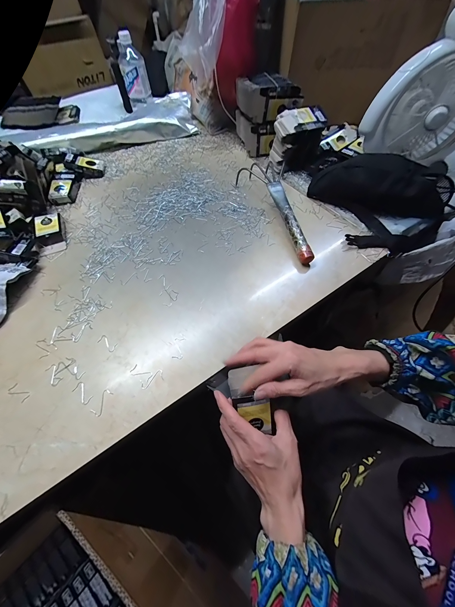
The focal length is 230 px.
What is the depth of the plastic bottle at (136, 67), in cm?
68.8
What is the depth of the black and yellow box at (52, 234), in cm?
49.4
